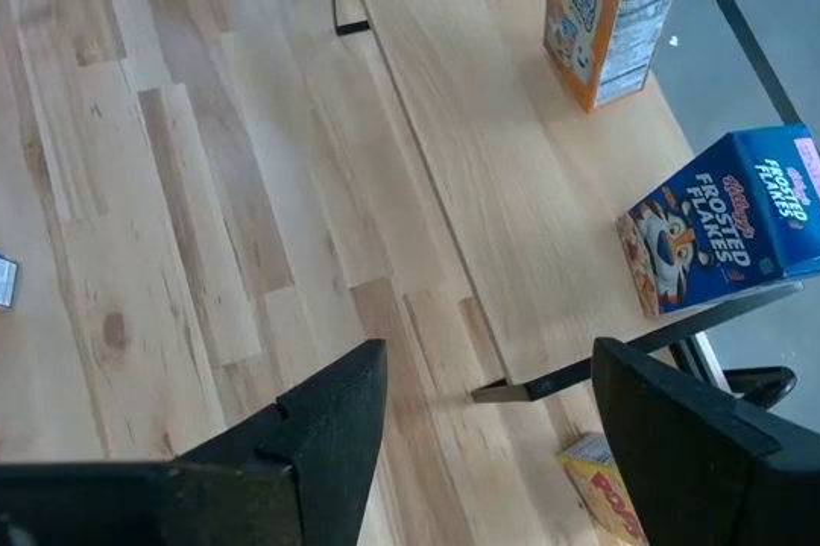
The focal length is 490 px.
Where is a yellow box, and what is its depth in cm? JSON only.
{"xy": [586, 460], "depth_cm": 38.6}
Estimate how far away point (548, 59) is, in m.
0.37
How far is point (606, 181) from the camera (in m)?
0.35
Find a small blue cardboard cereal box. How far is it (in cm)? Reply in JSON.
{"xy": [735, 229], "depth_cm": 24.0}
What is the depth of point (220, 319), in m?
0.43
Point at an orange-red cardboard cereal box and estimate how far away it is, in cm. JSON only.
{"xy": [600, 32], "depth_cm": 29.4}
